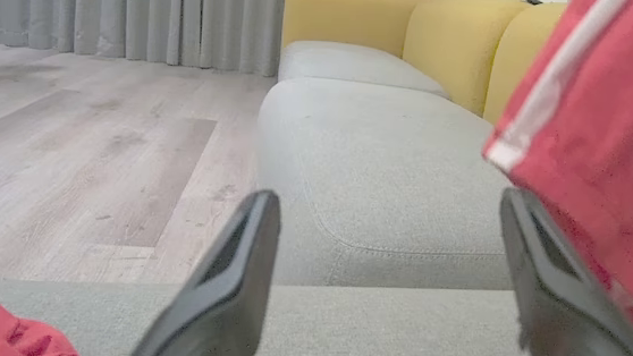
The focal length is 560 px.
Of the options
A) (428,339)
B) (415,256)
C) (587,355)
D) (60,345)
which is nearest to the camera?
(587,355)

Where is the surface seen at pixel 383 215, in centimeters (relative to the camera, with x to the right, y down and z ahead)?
(8.3, 4.6, 67.4)

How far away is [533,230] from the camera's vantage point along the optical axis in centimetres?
9.2

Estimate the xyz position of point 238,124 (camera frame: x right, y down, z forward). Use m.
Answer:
(-0.317, -0.226, 2.369)

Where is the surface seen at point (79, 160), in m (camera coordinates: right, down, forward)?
(-0.702, -0.054, 1.754)

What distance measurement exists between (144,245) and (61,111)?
47.35 inches

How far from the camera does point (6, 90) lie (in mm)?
2450

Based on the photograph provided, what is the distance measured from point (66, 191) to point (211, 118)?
3.195 ft

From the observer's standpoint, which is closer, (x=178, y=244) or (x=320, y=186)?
(x=320, y=186)

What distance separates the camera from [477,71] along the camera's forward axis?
1724 millimetres

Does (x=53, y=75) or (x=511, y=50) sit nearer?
(x=511, y=50)

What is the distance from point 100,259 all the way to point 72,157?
66.8 cm

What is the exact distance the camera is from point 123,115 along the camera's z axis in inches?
90.52

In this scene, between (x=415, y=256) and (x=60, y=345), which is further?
(x=415, y=256)

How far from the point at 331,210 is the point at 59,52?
3.299 meters

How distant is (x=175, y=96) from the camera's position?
2.734 m

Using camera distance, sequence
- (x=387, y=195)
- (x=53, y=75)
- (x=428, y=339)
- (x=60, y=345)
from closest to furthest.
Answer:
(x=60, y=345), (x=428, y=339), (x=387, y=195), (x=53, y=75)

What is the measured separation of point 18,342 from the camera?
0.281 m

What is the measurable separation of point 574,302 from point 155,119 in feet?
7.634

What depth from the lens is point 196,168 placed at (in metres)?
1.792

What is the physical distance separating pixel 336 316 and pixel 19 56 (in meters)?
3.346

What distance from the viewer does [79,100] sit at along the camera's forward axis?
2424 mm

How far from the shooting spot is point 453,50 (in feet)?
6.452
